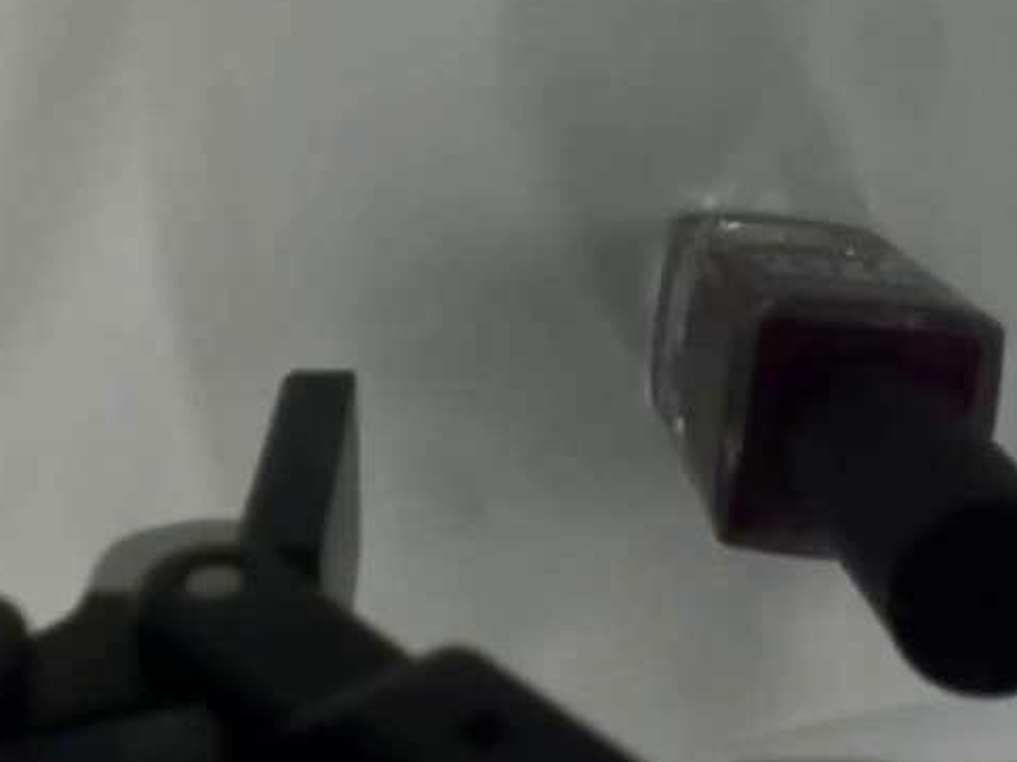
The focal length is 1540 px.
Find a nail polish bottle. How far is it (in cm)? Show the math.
Pixel: (824, 396)
Edges: (710, 515), (998, 391)
Span in pixels = √((998 − 710)² + (515 − 391)²) = 314 px
True span ≈ 3.1 cm
Depth = focal length × true span ÷ span in pixels = 1540 × 3.1 ÷ 314 = 15.2 cm
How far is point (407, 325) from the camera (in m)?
0.20
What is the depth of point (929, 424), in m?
0.14
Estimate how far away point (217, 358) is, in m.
0.20
